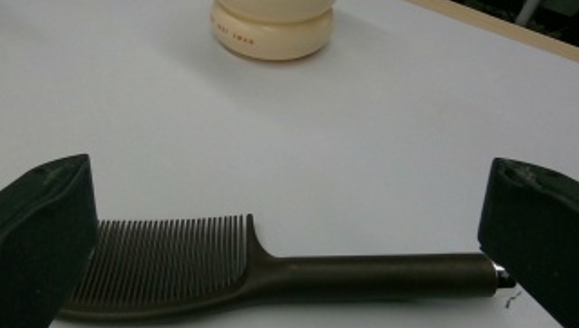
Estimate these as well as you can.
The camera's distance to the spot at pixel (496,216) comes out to 0.09 m.
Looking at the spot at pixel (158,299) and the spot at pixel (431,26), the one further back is the spot at pixel (431,26).
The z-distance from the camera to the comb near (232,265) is 0.17 m.
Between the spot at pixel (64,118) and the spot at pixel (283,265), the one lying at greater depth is the spot at pixel (64,118).
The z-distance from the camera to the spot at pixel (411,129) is 0.27 m.
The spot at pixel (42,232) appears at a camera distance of 0.06 m.
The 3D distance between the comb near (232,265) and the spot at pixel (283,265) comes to 0.02 m.
